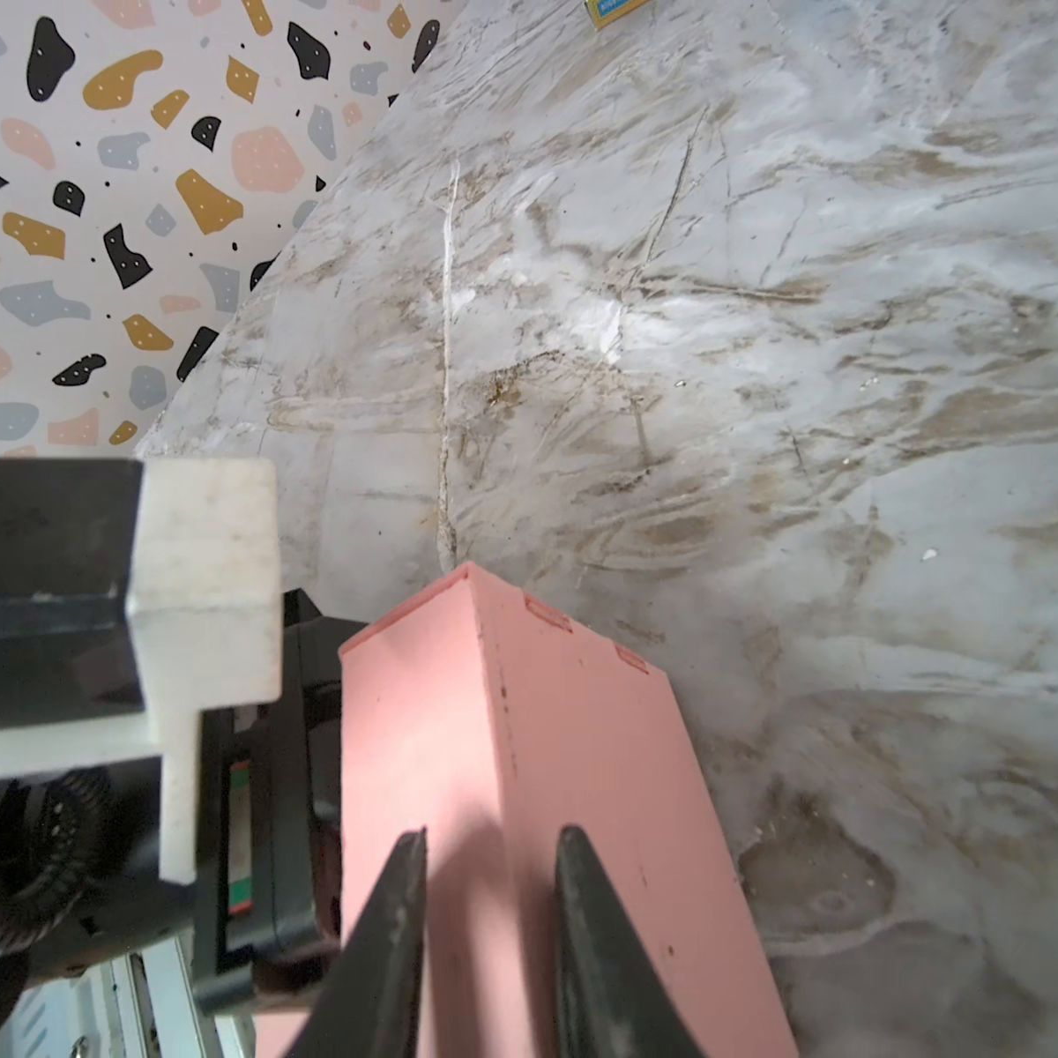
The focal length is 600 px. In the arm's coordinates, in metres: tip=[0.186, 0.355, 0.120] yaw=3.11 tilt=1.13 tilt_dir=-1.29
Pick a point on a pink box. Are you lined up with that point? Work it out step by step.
Pink box: pixel (580, 733)
Where the gripper would land if lowered vertically: (482, 862)
Error right in the picture ~ 0.008 m
Error up in the picture ~ 0.022 m
Picture right, in the arm's axes = (cos(yaw), sin(yaw)) = (cos(3.11), sin(3.11)) = (-1.000, 0.032)
Picture up, in the arm's axes = (-sin(yaw), cos(yaw)) = (-0.032, -1.000)
Move = error right * picture right + error up * picture up = 0.008 * (-1.000, 0.032) + 0.022 * (-0.032, -1.000) = (-0.009, -0.022) m
Target = tip + move = (0.186, 0.355) + (-0.009, -0.022) = (0.177, 0.333) m
Distance to move = sqrt((-0.009)**2 + (-0.022)**2) = 0.024 m
Lined up (within 0.02 m)? 0.024 >= 0.02, so no
